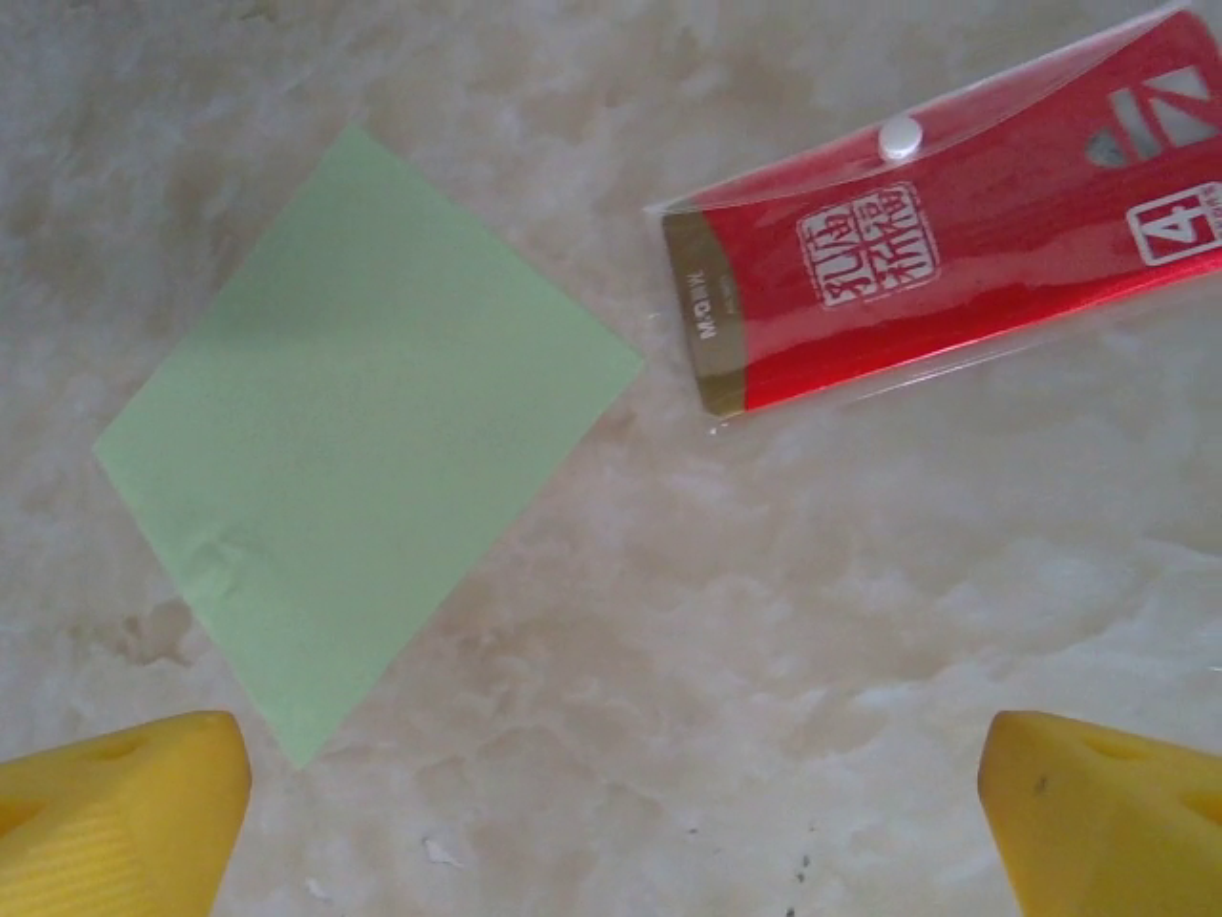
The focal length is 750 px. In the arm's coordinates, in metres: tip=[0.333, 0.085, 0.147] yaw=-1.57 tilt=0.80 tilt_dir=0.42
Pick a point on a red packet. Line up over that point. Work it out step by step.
Red packet: pixel (1058, 191)
Where the gripper would land: (797, 706)
Offset right in the image: about 0.084 m
Offset up in the image: about 0.139 m
Image right, in the arm's axes = (cos(yaw), sin(yaw)) = (cos(-1.57), sin(-1.57)) = (0.001, -1.000)
Image up, in the arm's axes = (-sin(yaw), cos(yaw)) = (1.000, 0.001)
Move = offset right * image right + offset up * image up = 0.084 * (0.001, -1.000) + 0.139 * (1.000, 0.001) = (0.139, -0.084) m
New position = tip + move = (0.333, 0.085) + (0.139, -0.084) = (0.472, 0.001) m
Length of the move = sqrt(0.139^2 + (-0.084)^2) = 0.162 m
Lined up to begin with (within 0.02 m)? 0.162 >= 0.02, so no
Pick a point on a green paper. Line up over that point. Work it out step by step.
Green paper: pixel (384, 383)
Where the gripper would land: (797, 706)
Offset right in the image: about -0.152 m
Offset up in the image: about 0.120 m
Image right, in the arm's axes = (cos(yaw), sin(yaw)) = (cos(-1.57), sin(-1.57)) = (0.001, -1.000)
Image up, in the arm's axes = (-sin(yaw), cos(yaw)) = (1.000, 0.001)
Move = offset right * image right + offset up * image up = -0.152 * (0.001, -1.000) + 0.120 * (1.000, 0.001) = (0.120, 0.152) m
New position = tip + move = (0.333, 0.085) + (0.120, 0.152) = (0.453, 0.237) m
Length of the move = sqrt(0.120^2 + 0.152^2) = 0.194 m
Lined up to begin with (within 0.02 m)? 0.194 >= 0.02, so no
